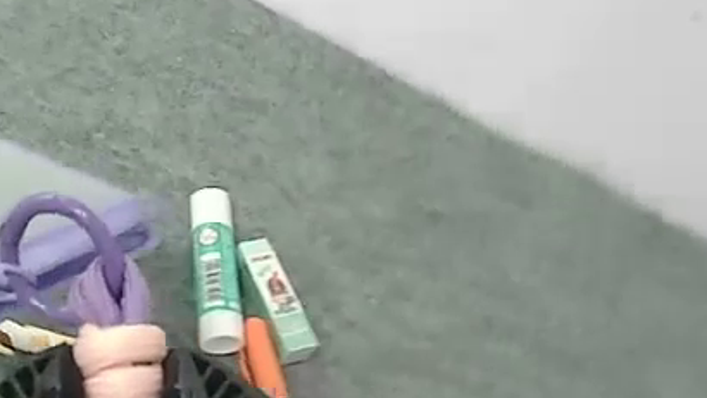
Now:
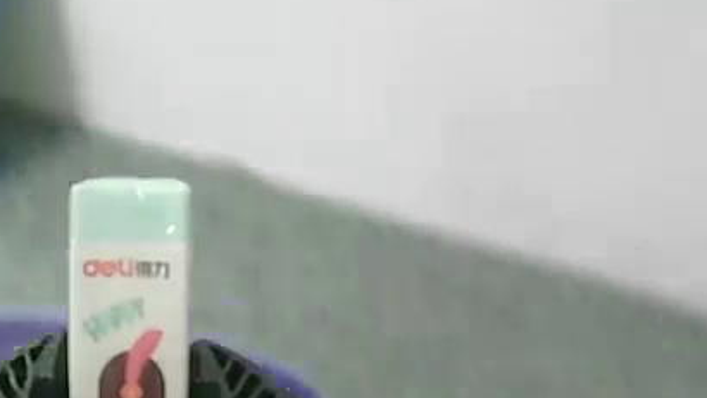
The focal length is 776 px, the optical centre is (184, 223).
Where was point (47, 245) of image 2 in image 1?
out of view
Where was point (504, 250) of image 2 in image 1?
[255, 3]
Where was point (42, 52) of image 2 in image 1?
out of view
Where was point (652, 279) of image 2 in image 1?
[364, 49]
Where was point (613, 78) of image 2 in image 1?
out of view
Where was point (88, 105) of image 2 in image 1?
out of view
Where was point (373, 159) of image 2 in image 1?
out of view
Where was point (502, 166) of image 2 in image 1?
out of view
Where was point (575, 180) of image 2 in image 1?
out of view
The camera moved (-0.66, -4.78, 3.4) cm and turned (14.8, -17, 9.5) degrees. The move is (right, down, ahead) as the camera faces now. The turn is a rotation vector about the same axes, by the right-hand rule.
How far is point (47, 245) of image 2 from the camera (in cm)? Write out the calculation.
Match in image 1: out of view, so can't triangulate
Estimated depth: about 50.1 cm
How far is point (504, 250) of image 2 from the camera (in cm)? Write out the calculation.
Match in image 1: (255, 3)
Lens distortion: small
Corrected for the turn = (255, 3) rotated by (-14.8, 17, -9.5) degrees = (470, 174)
Shift in y = 174 - 250 = -76 px
Pixels from centre = 174 - 223 = -49 px
Depth = (focal length * move down - pixels from centre * move ahead) / shift = (776 * (-4.78) - (-49) * 3.4) / (-76) = (-3709.28 - (-166.6)) / (-76) = -3542.68 / (-76) = 46.6 cm
